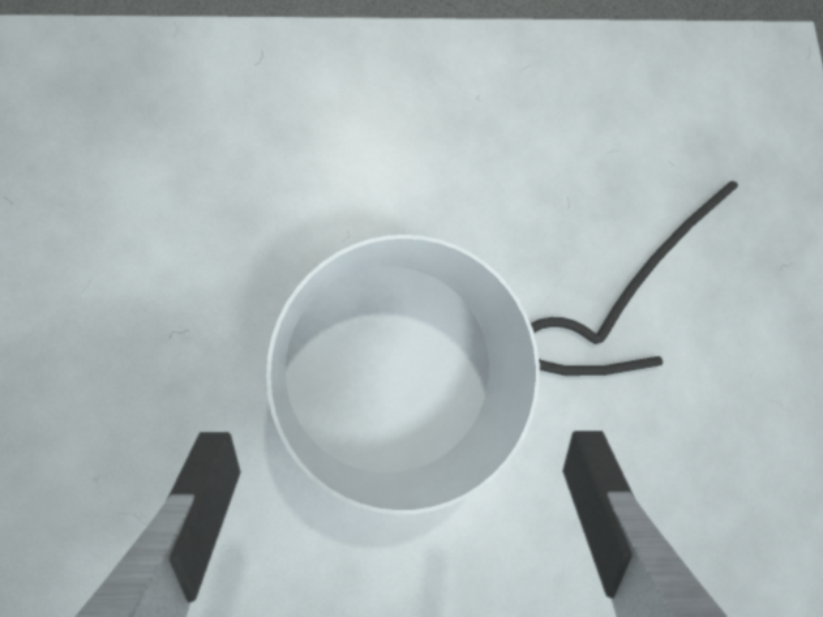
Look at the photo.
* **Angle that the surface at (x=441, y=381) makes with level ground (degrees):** 0
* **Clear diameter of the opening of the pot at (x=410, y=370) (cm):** 11.3
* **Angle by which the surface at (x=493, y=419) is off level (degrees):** 88
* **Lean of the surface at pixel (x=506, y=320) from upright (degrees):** 1
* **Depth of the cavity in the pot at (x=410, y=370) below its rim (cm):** 5.7
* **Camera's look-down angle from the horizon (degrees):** 78
